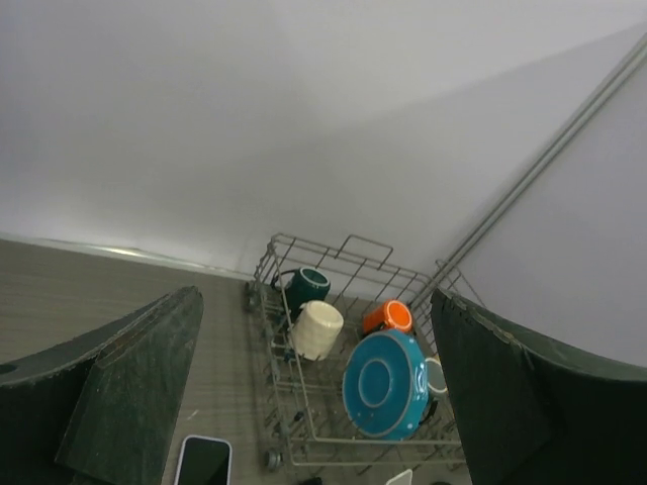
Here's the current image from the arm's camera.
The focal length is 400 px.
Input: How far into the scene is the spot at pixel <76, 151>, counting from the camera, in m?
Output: Roughly 0.677 m
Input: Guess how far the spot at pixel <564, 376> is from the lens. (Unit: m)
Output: Roughly 0.068 m
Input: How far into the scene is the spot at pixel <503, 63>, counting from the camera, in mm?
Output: Roughly 792 mm
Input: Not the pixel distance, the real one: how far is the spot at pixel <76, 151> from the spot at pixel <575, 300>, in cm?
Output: Roughly 104.5 cm
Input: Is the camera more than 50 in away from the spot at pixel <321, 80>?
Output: Nope
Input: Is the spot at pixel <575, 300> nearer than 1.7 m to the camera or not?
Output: Yep
